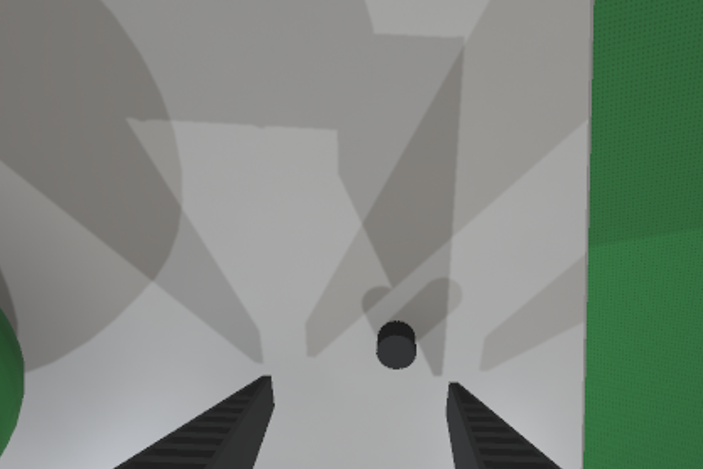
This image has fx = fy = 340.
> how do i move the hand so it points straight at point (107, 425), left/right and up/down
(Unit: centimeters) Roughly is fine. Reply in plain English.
The end effector points straight at point (107, 425) after shifting 13 cm to the left and 3 cm down.
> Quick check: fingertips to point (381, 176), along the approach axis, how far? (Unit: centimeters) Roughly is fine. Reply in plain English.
The gripper's remaining advance to be level with point (381, 176) is 1 cm.
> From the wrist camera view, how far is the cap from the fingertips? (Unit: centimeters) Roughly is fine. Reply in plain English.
Measured from the fingertips, the cap is 3 cm away.
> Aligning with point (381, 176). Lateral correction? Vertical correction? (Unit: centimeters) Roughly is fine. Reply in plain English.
To point right at point (381, 176), I need to shift 1 cm to the right and 9 cm up.
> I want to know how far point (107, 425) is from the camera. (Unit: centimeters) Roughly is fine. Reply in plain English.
The distance between the lens and point (107, 425) is 17 cm.
